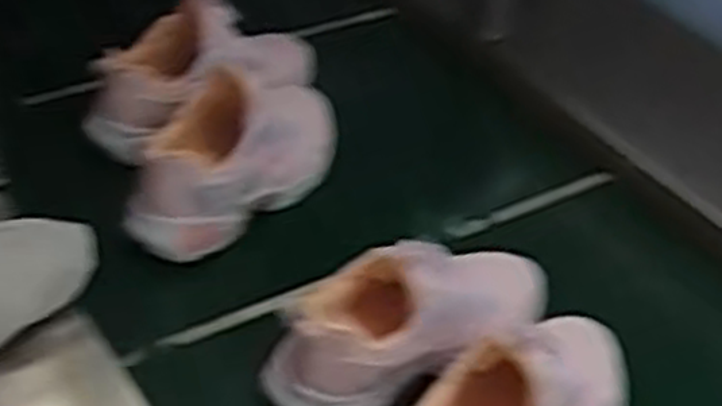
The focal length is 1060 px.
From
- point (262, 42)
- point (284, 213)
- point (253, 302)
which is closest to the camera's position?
point (253, 302)

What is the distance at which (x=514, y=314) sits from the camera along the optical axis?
0.728 meters

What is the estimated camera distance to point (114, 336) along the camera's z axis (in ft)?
2.357

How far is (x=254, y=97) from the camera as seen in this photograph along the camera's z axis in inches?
31.23

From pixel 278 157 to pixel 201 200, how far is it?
89 mm

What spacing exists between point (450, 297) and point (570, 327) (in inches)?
3.60

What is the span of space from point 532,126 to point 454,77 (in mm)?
95

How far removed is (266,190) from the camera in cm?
83.8

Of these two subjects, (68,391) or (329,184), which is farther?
(329,184)

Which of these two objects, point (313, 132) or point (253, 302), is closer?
point (253, 302)

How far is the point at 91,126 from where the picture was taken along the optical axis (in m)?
0.862

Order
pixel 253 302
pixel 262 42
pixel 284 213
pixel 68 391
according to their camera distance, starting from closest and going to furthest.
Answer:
pixel 68 391 → pixel 253 302 → pixel 284 213 → pixel 262 42

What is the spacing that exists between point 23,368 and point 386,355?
0.232m

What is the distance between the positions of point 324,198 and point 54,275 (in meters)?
0.263

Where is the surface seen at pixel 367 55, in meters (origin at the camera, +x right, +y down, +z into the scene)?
(0.006, -0.143, 1.037)

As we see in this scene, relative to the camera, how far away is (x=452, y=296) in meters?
0.707

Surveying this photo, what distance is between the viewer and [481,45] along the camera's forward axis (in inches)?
42.38

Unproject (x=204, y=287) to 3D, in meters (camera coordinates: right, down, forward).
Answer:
(-0.118, 0.064, 0.786)

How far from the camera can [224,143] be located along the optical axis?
2.631 feet

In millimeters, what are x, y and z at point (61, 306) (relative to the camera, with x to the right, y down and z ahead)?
(-197, 68, 680)

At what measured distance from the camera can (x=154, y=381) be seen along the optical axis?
719 millimetres
